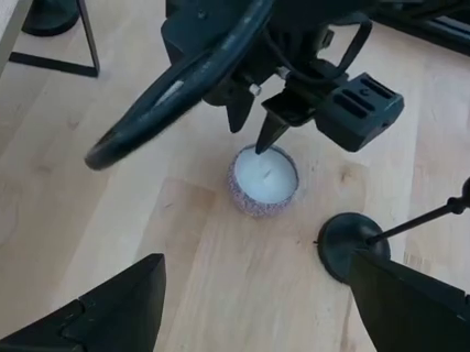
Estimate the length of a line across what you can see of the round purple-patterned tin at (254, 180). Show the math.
True size ~ 6.1 cm
Edges: (228, 180), (298, 180)
Apparent size = 298 - 228 = 70 px
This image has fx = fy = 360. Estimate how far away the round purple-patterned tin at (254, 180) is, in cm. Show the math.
Depth = focal length * true size / apparent size = 360 * 6.1 / 70 = 31.4 cm
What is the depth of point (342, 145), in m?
0.21
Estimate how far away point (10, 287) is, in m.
0.28
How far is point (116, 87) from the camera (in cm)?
34.7
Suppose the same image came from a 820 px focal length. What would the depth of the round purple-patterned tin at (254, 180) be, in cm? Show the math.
Depth = focal length * true size / apparent size = 820 * 6.1 / 70 = 71.5 cm
